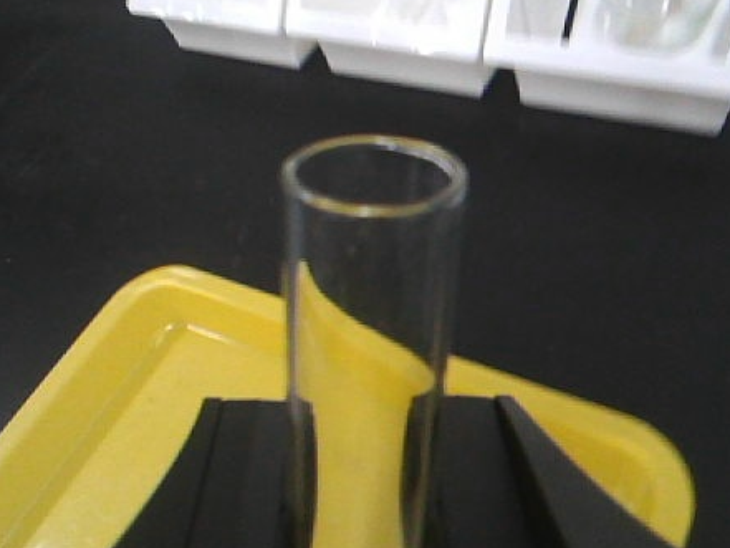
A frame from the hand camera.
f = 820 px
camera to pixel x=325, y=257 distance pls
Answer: Approximately 9 centimetres
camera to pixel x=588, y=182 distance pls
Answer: Approximately 51 centimetres
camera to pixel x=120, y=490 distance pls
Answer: Approximately 45 centimetres
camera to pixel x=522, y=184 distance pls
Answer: Approximately 52 centimetres
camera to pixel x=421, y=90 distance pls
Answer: Approximately 60 centimetres
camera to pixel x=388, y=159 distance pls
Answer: Approximately 10 centimetres
